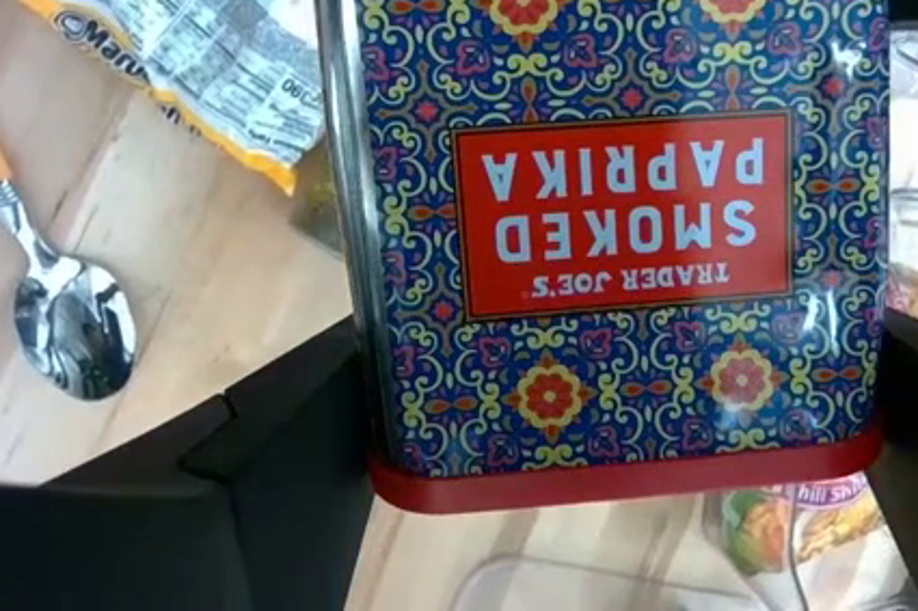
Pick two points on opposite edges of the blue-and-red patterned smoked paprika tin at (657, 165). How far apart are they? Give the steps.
Real size ≈ 6.2 cm
Edge pixels: (337, 174), (886, 159)
Size in the image = √((886 - 337)² + (174 - 159)²) = 549 px
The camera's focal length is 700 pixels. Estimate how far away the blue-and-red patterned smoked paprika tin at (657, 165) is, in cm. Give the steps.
Distance = focal length × real size / size in the image = 700 × 6.2 / 549 = 7.9 cm
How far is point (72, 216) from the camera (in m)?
0.297
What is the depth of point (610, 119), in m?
0.077
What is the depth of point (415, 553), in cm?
36.9
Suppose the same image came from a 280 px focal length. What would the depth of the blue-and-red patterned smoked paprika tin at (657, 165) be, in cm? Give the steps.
Distance = focal length × real size / size in the image = 280 × 6.2 / 549 = 3.2 cm
